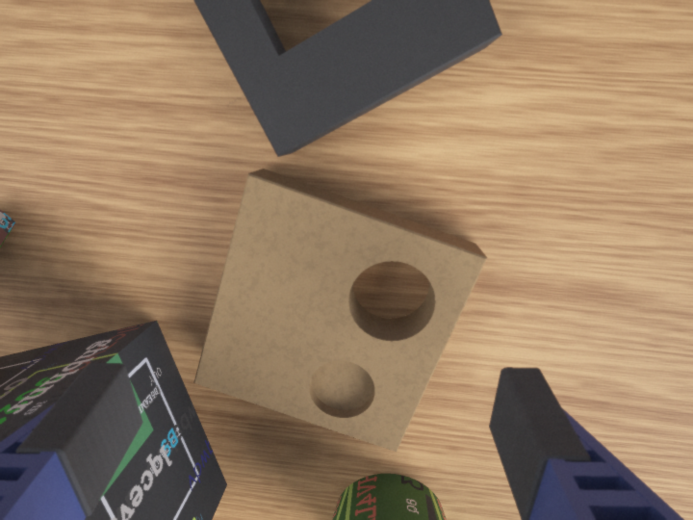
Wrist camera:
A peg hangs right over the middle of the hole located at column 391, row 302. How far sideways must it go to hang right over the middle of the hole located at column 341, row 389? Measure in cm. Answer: 3.3 centimetres
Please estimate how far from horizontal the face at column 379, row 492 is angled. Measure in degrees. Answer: 83°
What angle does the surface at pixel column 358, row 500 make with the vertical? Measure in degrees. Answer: 7°
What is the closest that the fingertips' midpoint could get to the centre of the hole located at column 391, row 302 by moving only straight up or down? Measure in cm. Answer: 2.5 centimetres
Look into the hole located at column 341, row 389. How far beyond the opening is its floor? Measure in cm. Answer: 0.4 centimetres
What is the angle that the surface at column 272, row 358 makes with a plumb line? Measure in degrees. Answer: 90°
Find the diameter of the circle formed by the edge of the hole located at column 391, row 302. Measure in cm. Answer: 2.5 centimetres
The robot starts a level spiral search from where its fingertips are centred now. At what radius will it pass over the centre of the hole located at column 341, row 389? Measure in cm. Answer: 1.5 centimetres
